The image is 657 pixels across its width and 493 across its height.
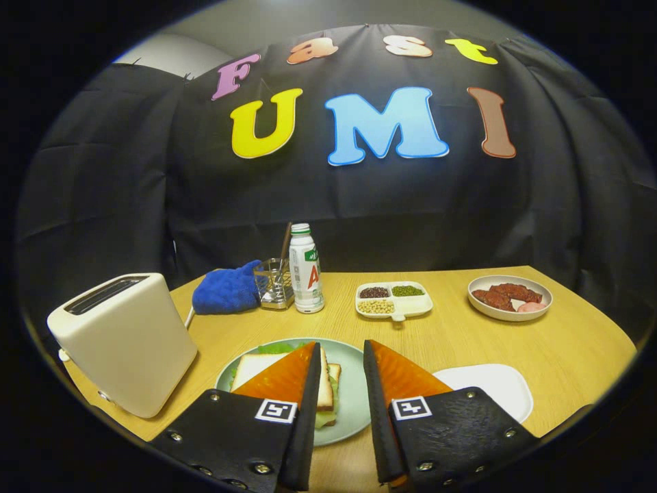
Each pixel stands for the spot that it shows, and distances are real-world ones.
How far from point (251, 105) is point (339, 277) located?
0.828 m

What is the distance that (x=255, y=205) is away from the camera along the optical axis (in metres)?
0.743

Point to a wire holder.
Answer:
(273, 282)

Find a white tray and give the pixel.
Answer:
(496,387)

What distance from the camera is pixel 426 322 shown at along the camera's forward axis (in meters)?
0.365

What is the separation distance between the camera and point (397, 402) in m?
0.060

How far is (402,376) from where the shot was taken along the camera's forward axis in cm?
8.7

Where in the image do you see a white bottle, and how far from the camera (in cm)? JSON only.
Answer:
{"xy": [305, 270], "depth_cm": 43.6}

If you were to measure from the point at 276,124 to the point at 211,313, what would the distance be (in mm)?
703

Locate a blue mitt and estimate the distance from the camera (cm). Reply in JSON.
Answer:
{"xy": [227, 287], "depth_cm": 47.6}

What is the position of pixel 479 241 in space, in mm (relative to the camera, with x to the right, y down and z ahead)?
(456, -23, 570)

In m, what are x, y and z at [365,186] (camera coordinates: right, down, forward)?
(0.105, -0.198, 0.616)

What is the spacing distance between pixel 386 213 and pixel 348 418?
570mm

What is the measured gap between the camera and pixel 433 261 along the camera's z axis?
62.3cm

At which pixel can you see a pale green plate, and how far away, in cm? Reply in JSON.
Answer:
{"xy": [352, 410], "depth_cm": 17.7}

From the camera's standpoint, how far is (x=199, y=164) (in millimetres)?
791

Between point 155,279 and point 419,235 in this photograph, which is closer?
point 155,279

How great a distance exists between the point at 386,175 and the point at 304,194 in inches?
10.09

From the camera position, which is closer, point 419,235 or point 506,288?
point 506,288

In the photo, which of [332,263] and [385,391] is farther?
[332,263]

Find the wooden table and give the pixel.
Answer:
(569, 349)

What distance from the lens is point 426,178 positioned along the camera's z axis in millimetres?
560

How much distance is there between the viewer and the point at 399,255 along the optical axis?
644 mm
